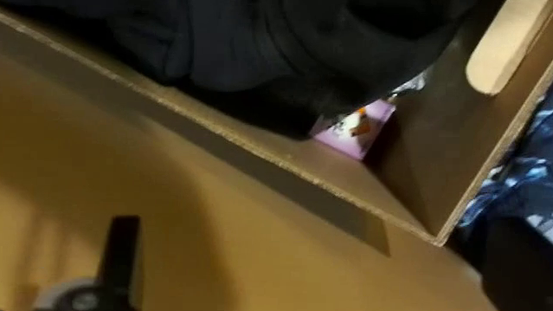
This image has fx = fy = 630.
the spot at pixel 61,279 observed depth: 29.5 cm.
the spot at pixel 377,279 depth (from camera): 47.8 cm.
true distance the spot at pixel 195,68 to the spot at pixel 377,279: 20.4 cm.
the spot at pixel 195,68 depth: 43.6 cm.
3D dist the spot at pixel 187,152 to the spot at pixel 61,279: 17.1 cm.
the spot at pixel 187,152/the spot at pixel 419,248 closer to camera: The spot at pixel 187,152.
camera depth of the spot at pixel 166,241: 36.1 cm.
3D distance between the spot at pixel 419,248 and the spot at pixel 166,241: 29.2 cm.
